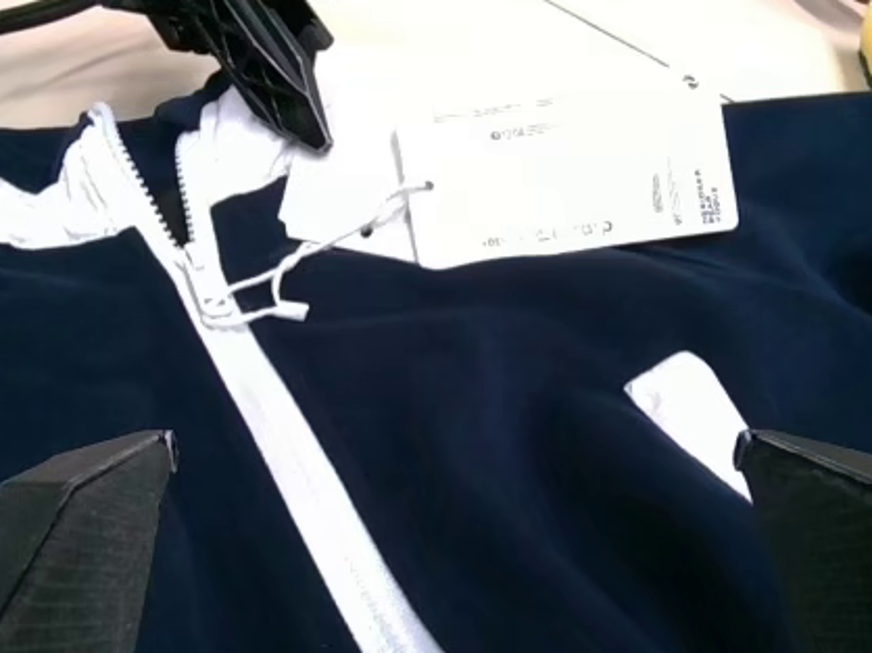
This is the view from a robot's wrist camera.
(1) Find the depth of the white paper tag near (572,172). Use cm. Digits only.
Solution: 27.7
